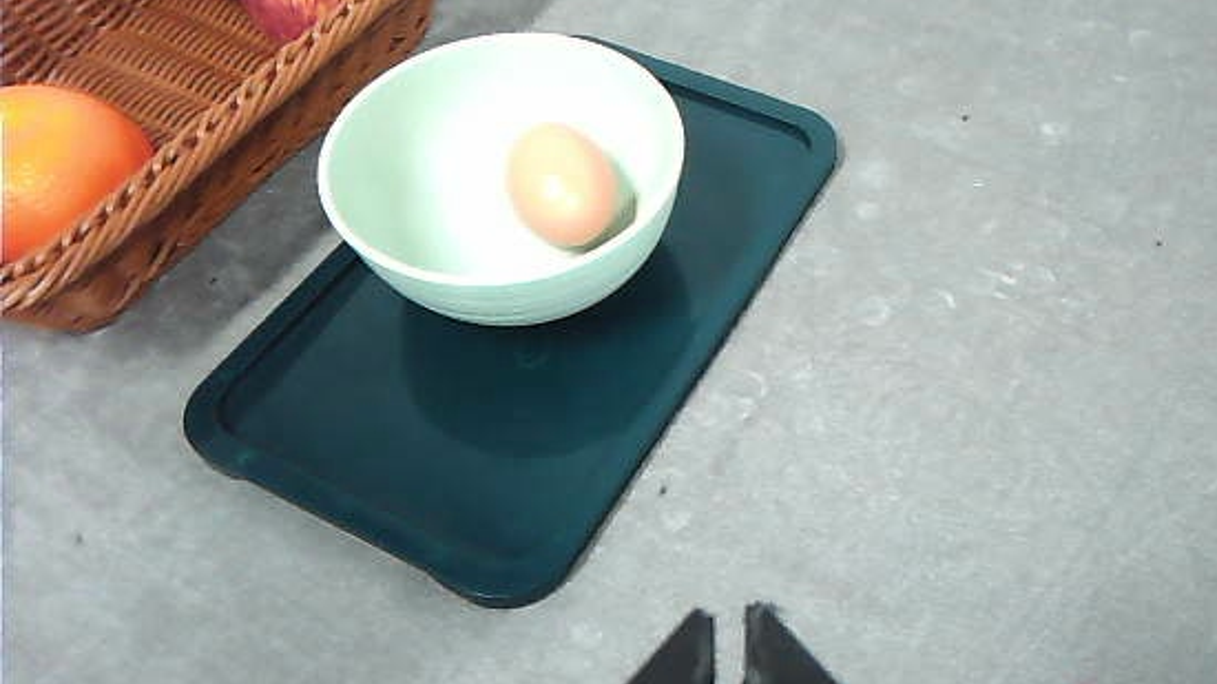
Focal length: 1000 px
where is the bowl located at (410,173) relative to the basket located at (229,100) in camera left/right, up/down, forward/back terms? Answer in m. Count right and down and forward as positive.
(0.067, 0.026, 0.010)
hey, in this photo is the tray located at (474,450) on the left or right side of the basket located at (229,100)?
right
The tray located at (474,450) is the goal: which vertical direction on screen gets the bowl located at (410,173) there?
down
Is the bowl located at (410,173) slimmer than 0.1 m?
nope
